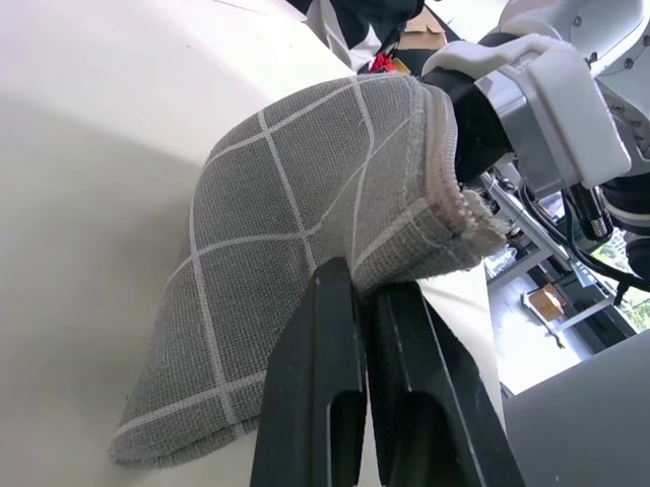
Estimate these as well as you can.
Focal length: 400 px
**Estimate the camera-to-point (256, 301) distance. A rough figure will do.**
11cm.

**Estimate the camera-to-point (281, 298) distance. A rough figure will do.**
11cm.

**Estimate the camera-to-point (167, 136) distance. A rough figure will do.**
23cm.

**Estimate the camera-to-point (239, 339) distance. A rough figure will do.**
10cm.

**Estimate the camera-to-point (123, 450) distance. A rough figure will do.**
10cm.

